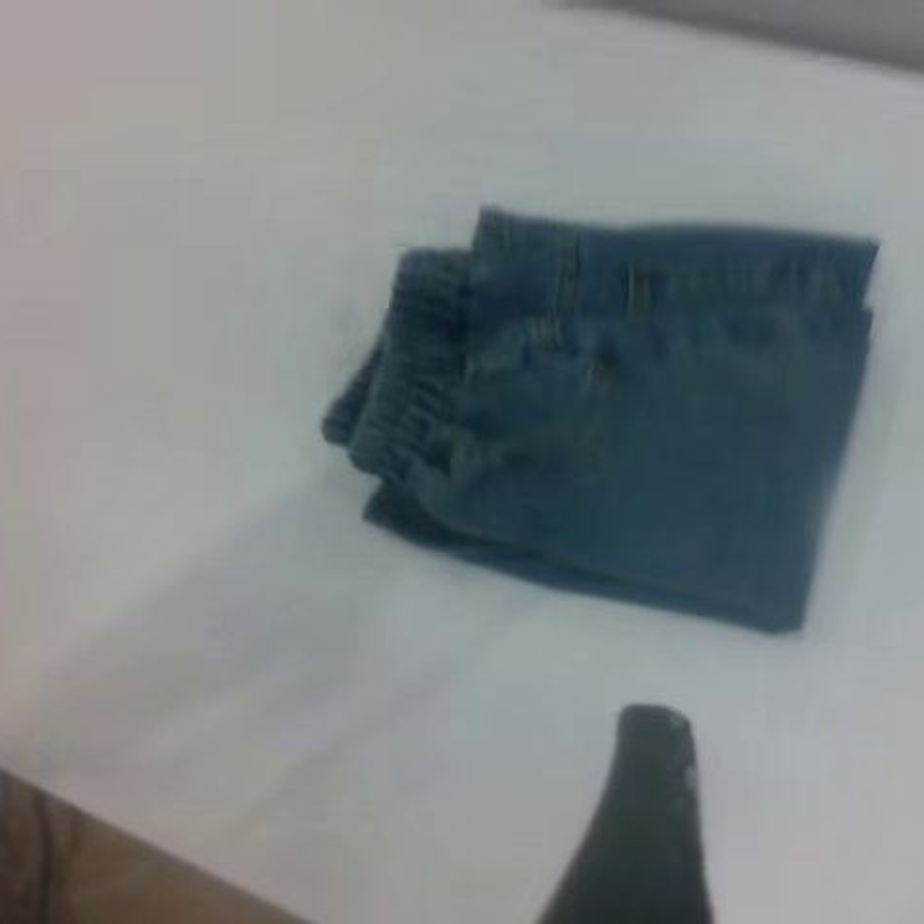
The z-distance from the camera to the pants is 62.6cm.
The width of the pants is 26.8cm.
